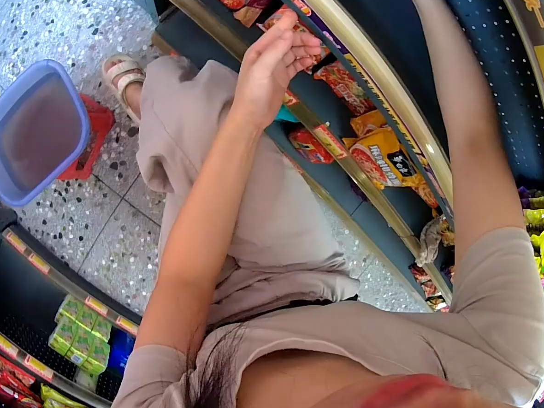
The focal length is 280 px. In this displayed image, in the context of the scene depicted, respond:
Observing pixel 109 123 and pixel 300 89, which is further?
pixel 109 123

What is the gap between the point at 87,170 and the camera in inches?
32.75

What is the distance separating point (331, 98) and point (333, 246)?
0.308 metres

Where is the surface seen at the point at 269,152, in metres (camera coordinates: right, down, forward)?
(-0.003, -0.071, 0.386)

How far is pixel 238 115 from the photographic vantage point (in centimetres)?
29.9

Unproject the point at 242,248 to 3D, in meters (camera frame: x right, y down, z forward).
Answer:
(-0.043, 0.065, 0.406)

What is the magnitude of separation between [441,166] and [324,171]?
55.5 centimetres

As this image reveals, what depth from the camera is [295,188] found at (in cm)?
43.5

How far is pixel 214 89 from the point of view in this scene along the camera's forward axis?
34.4cm

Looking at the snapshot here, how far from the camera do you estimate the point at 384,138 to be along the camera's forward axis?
0.514 m

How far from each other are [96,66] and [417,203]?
43.64 inches

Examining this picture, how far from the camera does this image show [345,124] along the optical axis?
589mm

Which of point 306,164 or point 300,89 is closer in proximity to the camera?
point 300,89

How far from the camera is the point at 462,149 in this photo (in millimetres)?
258

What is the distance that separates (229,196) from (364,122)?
400mm

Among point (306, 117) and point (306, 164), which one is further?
point (306, 164)

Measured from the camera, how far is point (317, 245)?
47.6cm

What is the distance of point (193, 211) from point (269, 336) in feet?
0.555

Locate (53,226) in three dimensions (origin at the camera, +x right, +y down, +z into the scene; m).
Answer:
(-0.844, 0.087, 0.853)

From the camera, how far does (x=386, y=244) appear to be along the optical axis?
1.097 meters

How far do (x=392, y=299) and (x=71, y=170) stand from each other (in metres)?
1.678
